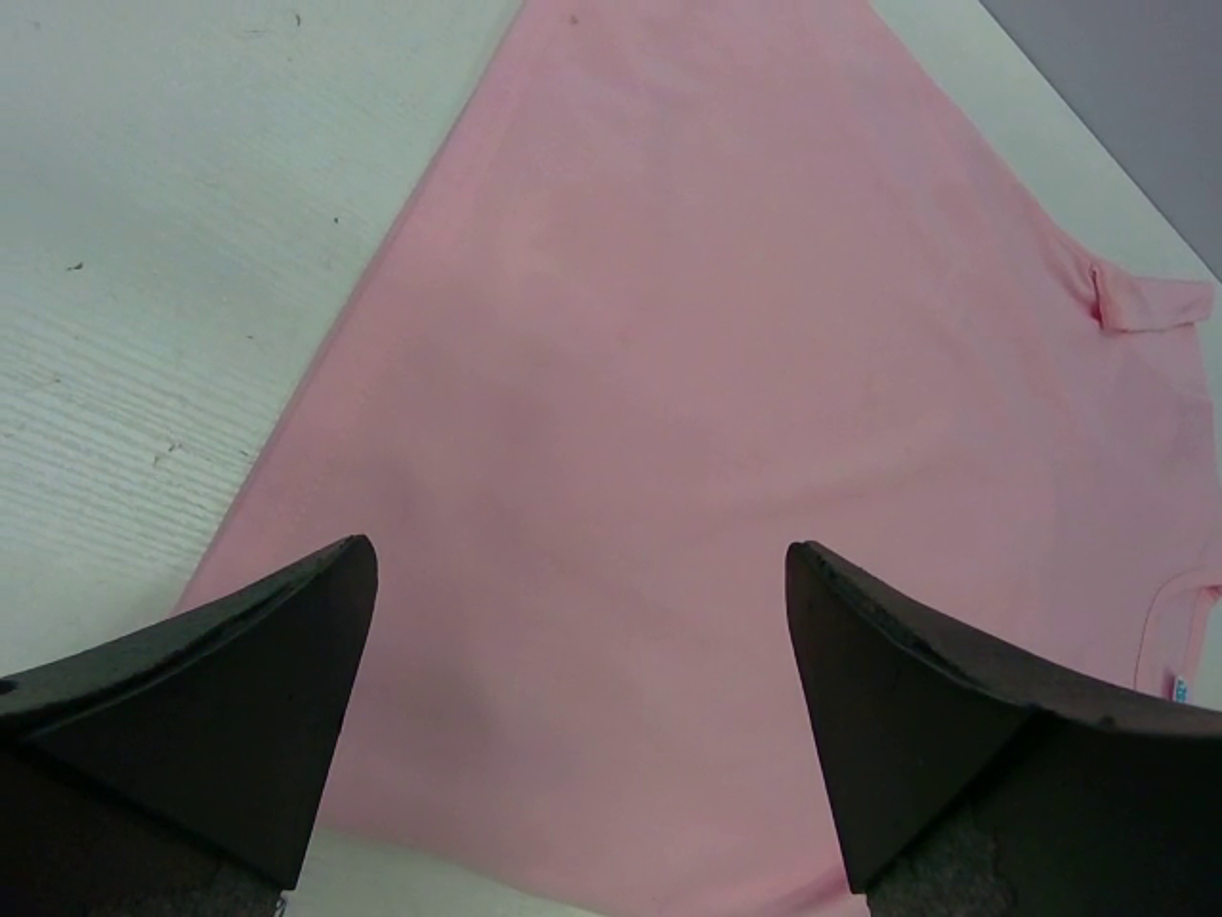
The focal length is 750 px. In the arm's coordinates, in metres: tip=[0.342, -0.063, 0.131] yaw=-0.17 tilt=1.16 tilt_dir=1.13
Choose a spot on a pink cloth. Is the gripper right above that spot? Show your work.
Pink cloth: at (711, 300)
Spot straight below the gripper: (412, 574)
Offset right in the picture: about 0.120 m
Offset up in the picture: about 0.121 m
Picture right, in the arm's axes = (cos(yaw), sin(yaw)) = (cos(-0.17), sin(-0.17)) = (0.986, -0.169)
Picture up, in the arm's axes = (-sin(yaw), cos(yaw)) = (0.169, 0.986)
Move = offset right * picture right + offset up * picture up = 0.120 * (0.986, -0.169) + 0.121 * (0.169, 0.986) = (0.139, 0.099) m
Target = tip + move = (0.342, -0.063) + (0.139, 0.099) = (0.481, 0.036) m
Distance to move = sqrt(0.139^2 + 0.099^2) = 0.171 m
Lined up (within 0.02 m)? 0.171 >= 0.02, so no
